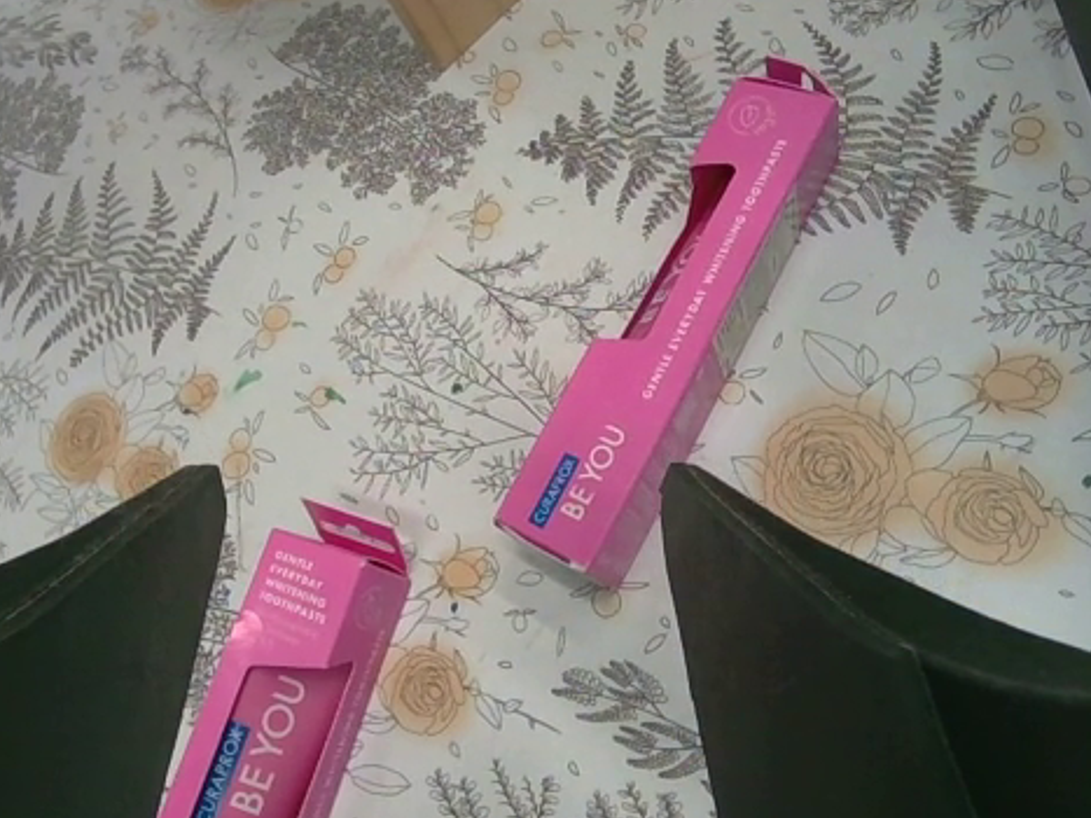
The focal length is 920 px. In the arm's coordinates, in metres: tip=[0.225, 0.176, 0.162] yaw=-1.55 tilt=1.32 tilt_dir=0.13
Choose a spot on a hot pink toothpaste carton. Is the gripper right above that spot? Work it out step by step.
Hot pink toothpaste carton: pixel (629, 414)
Spot straight below the gripper: (634, 620)
Error right in the image ≈ 0.011 m
Error up in the image ≈ 0.051 m
Image right, in the arm's axes = (cos(yaw), sin(yaw)) = (cos(-1.55), sin(-1.55)) = (0.021, -1.000)
Image up, in the arm's axes = (-sin(yaw), cos(yaw)) = (1.000, 0.021)
Move = error right · image right + error up · image up = 0.011 · (0.021, -1.000) + 0.051 · (1.000, 0.021) = (0.051, -0.010) m
Goal = tip + move = (0.225, 0.176) + (0.051, -0.010) = (0.276, 0.166) m
Distance to move = √(0.051² + (-0.010)²) = 0.052 m
Lined up (within 0.02 m)? 0.052 ≥ 0.02, so no
